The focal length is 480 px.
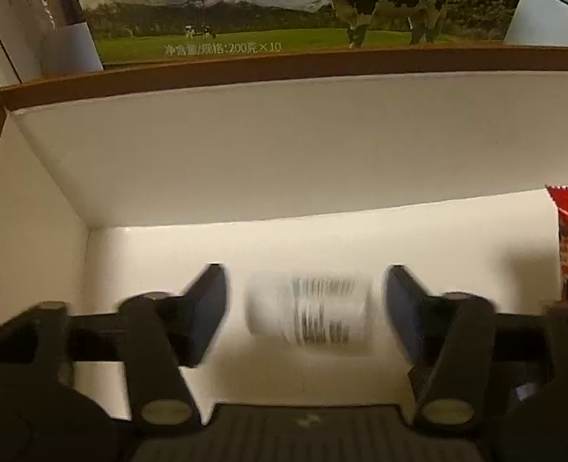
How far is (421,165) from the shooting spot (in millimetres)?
226

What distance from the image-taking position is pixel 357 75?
170 mm

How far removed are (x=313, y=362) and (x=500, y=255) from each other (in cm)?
11.9

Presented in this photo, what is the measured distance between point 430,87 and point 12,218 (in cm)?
17.5

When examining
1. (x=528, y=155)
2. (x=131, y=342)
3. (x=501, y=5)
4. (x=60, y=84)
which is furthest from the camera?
(x=501, y=5)

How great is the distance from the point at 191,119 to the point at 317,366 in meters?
0.13

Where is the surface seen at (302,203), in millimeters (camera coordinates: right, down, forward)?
(10, -14, 247)

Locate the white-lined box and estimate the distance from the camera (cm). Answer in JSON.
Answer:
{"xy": [322, 148], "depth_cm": 20.7}

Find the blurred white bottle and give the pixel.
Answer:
[310,313]

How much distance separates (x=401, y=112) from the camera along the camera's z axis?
18.9 centimetres

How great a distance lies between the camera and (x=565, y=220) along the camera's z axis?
139 mm

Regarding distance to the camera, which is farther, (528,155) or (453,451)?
(528,155)

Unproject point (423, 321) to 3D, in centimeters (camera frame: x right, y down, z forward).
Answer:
(3.2, 2.2, 10.7)

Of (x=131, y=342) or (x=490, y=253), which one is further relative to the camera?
(x=490, y=253)

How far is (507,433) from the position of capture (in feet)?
0.19

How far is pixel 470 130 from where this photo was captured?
20.4cm

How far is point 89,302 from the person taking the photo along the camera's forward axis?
239 mm

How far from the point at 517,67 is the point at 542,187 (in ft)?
0.39

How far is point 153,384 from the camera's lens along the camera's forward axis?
72 millimetres
